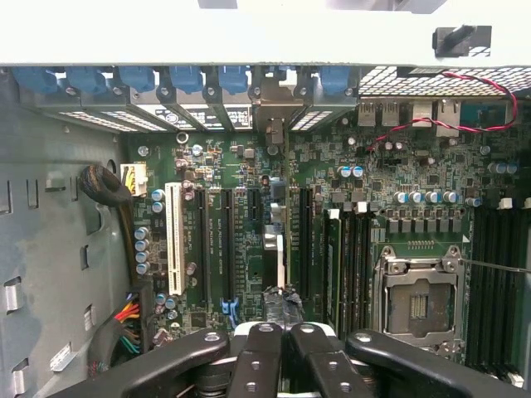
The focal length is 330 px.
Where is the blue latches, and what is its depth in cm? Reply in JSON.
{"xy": [187, 81], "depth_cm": 13.2}
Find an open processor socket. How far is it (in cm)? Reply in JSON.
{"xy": [417, 303], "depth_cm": 26.9}
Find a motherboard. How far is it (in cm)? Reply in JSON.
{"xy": [390, 165], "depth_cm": 25.2}
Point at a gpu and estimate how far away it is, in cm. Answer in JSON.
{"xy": [278, 240], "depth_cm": 19.4}
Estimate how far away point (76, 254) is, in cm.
19.0
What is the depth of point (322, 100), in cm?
14.6
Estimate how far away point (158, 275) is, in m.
0.259
